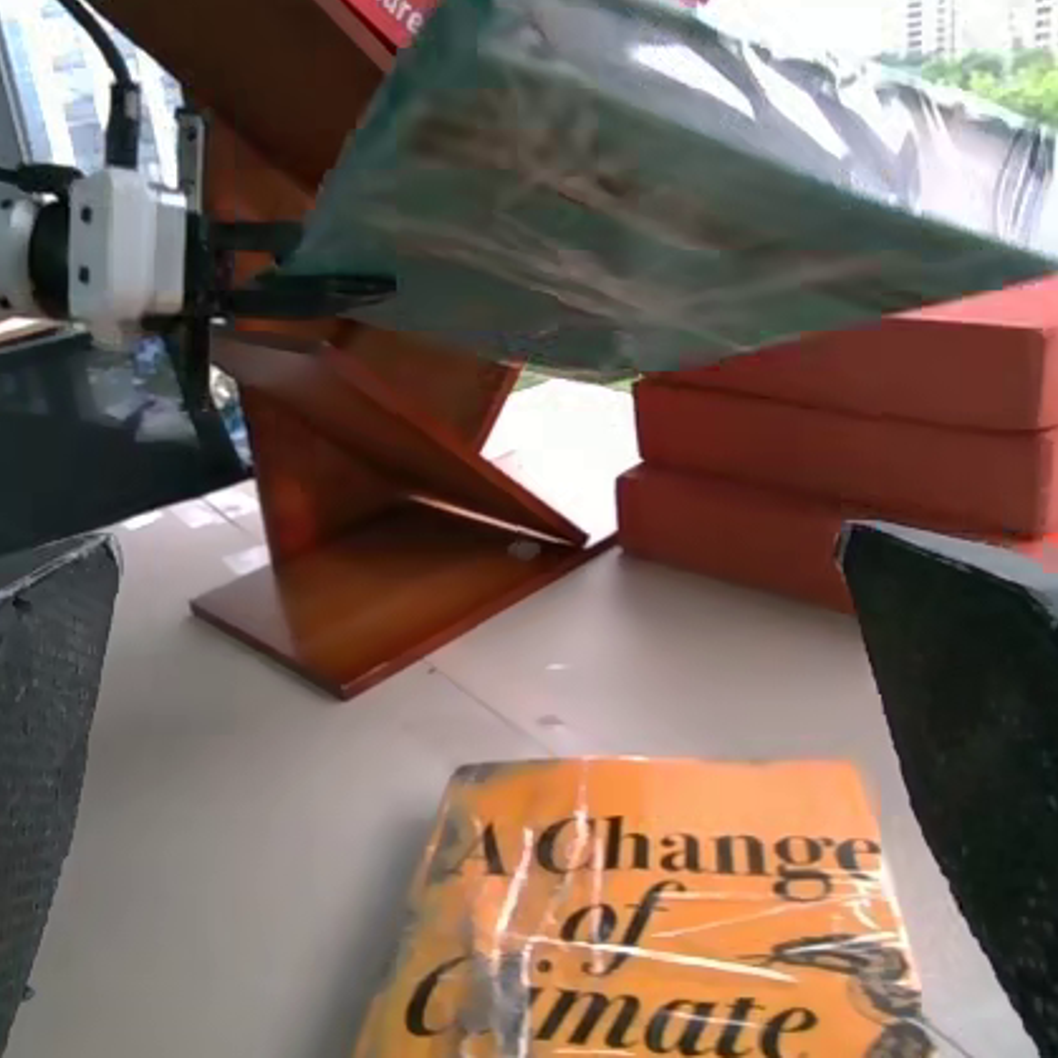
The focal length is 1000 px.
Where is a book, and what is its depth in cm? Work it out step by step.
Position in the image: (607, 905)
Edges: (410, 907), (895, 907)
Apparent size = 895 - 410 = 485 px
Actual size: about 14.4 cm
Distance = focal length * actual size / apparent size = 1000 * 14.4 / 485 = 29.7 cm
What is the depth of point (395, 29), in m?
0.419
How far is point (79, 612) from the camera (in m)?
0.091
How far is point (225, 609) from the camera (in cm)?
60.0
